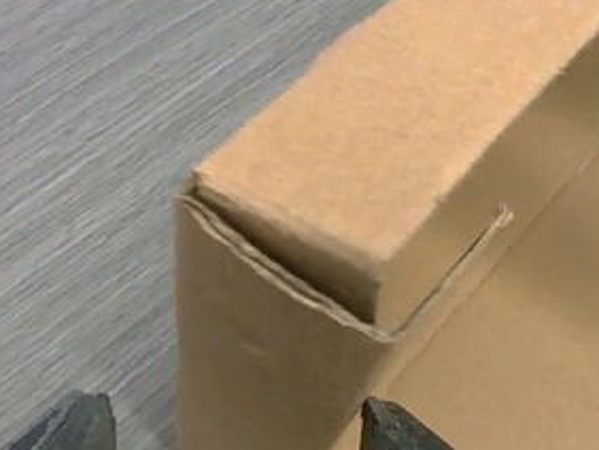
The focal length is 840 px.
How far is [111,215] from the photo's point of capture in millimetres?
256

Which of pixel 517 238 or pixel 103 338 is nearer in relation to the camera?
pixel 103 338

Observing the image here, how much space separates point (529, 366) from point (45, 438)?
16.3 cm

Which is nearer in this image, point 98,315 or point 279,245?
point 279,245

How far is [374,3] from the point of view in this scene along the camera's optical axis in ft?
1.04

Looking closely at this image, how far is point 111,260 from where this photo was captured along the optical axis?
0.25m

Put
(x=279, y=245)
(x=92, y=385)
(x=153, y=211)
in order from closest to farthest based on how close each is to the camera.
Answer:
1. (x=279, y=245)
2. (x=92, y=385)
3. (x=153, y=211)

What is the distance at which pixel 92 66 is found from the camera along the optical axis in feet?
0.94

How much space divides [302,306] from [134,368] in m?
0.13

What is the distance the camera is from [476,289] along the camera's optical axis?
10.02 inches

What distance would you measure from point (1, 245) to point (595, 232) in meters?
0.18

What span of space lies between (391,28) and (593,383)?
6.17 inches

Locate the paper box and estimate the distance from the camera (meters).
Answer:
[360, 166], 0.109 meters

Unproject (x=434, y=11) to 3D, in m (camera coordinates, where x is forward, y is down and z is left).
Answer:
(0.125, -0.030, -0.019)

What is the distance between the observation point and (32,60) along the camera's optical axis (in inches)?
11.26

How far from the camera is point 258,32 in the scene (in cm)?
30.3

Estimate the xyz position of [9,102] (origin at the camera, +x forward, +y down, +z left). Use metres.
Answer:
(0.275, -0.040, 0.095)

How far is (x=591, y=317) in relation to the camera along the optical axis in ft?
0.83
